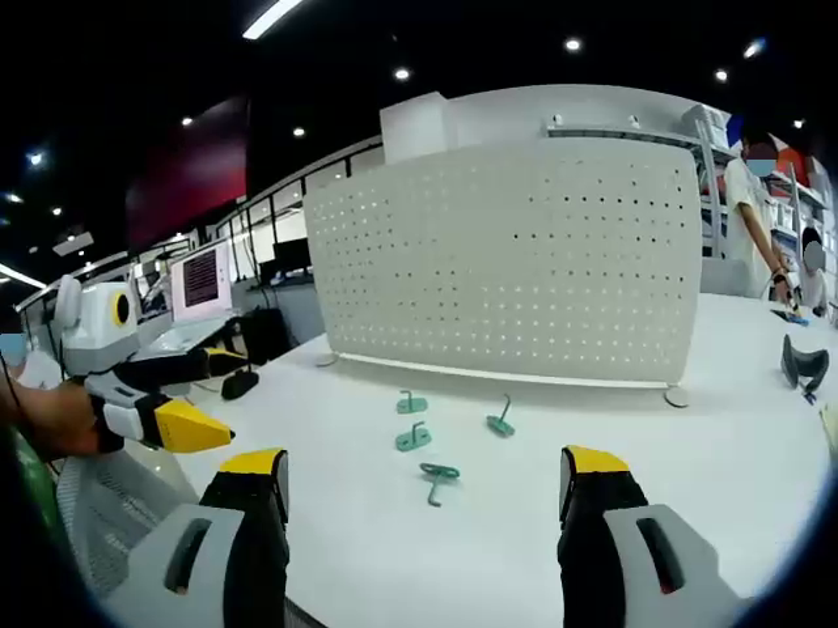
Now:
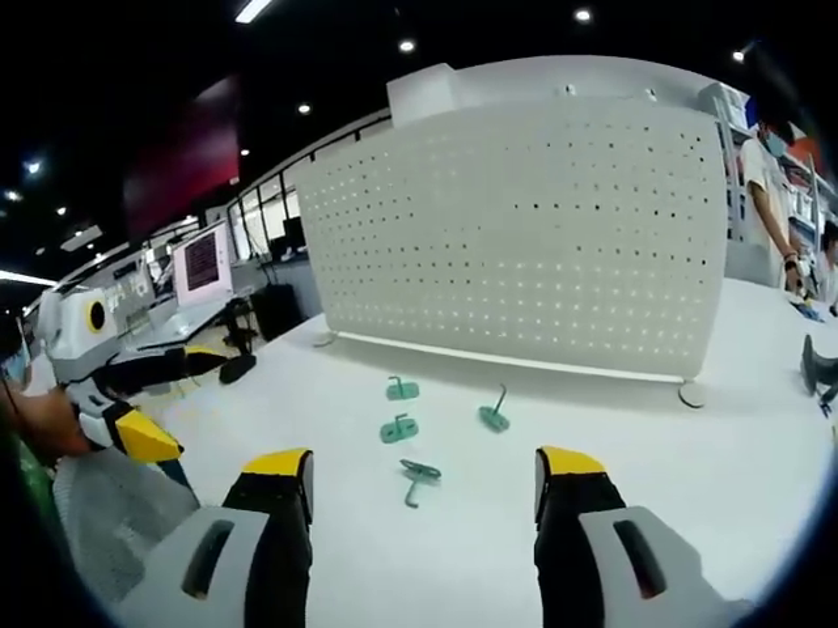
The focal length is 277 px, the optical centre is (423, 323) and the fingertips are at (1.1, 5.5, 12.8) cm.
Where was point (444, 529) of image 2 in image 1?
[467, 524]
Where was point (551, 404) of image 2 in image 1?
[550, 412]
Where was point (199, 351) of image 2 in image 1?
[222, 353]
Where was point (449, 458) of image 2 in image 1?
[464, 462]
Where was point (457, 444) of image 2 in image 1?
[469, 449]
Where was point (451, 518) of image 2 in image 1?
[472, 515]
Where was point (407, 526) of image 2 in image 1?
[430, 526]
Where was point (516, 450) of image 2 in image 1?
[523, 453]
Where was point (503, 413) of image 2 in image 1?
[508, 421]
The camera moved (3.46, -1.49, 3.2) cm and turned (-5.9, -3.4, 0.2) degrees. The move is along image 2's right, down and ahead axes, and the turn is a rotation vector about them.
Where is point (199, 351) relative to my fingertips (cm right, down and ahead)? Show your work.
Same point in image 1: (222, 353)
Lens distortion: too large to triangulate
Depth by eye ≈ 20.3 cm
Right of the camera ≈ -21.7 cm
Down from the camera ≈ 2.7 cm
From the fingertips = (right, down, depth) − fingertips = (-21.7, 2.7, 20.3) − (1.1, 5.5, 12.8) = (-22.8, -2.8, 7.5) cm
Would closing now pinch that exact spot? no
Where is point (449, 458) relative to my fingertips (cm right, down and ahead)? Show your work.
Same point in image 1: (464, 462)
Lens distortion: small
Without the rotation = (464, 462) rotated by (5.9, 3.4, -0.2) degrees = (479, 429)
Parallax in x = 479 − 449 = 30 px
Pixels from centre = 479 − 423 = 56 px
Depth = (focal length × move right − pixels from centre × move ahead) ÷ parallax = (277 × 3.46 − 56 × 3.2) ÷ 30 = (958.42 − 179.2) ÷ 30 = 779.22 ÷ 30 = 26.0 cm
Right of the camera ≈ 2.7 cm
Down from the camera ≈ 13.9 cm
From the fingertips = (right, down, depth) − fingertips = (2.7, 13.9, 26.0) − (1.1, 5.5, 12.8) = (1.6, 8.4, 13.2) cm
Would closing now pinch that exact spot? no
